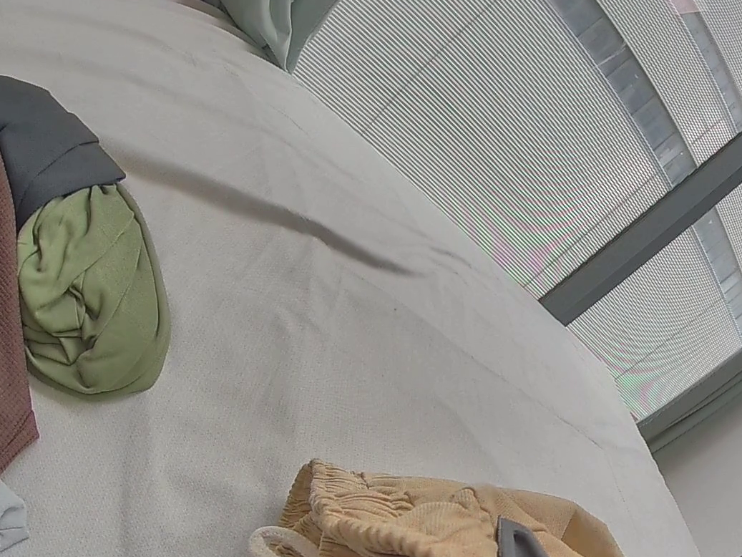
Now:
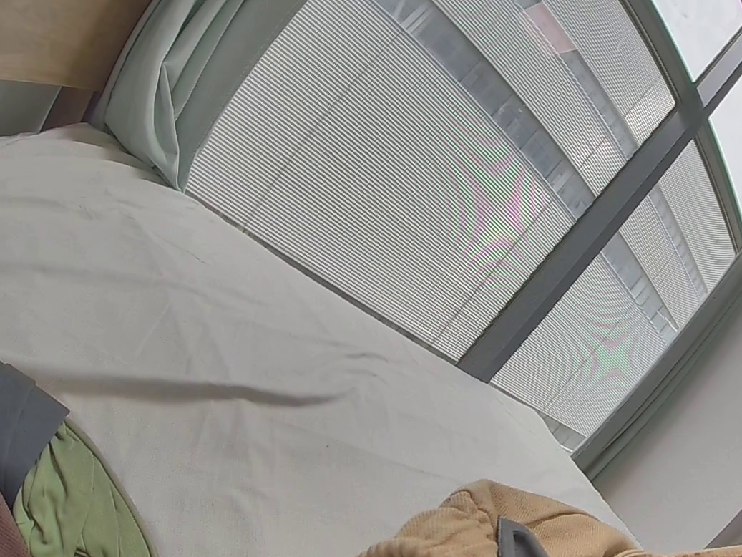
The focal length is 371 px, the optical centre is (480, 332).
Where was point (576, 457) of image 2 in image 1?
[639, 425]
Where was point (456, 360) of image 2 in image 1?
[535, 296]
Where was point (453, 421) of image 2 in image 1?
[528, 341]
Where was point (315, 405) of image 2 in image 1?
[390, 272]
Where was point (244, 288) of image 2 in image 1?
[338, 160]
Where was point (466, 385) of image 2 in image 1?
[545, 318]
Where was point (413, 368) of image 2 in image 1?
[495, 284]
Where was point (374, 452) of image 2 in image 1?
[443, 335]
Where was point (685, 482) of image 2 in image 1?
out of view
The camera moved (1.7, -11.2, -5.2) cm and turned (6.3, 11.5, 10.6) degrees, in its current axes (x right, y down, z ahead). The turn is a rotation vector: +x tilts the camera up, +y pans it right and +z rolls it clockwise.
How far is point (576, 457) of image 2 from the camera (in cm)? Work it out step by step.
Match in image 1: (639, 425)
Lens distortion: too large to triangulate
Estimated depth ≈ 203.2 cm
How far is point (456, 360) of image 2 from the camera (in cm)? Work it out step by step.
Match in image 1: (535, 296)
Lens distortion: small
Corrected for the turn = (535, 296) rotated by (-6.3, -11.5, -10.6) degrees = (457, 334)
Parallax in y = 334 - 360 = -26 px
Pixels from centre = 334 - 332 = 2 px
Depth = (focal length · move down - pixels from centre · move ahead) / parallax = (371 · (-11.2) - 2 · (-5.2)) / (-26) = (-4155.2 - (-10.4)) / (-26) = -4144.8 / (-26) = 159.4 cm
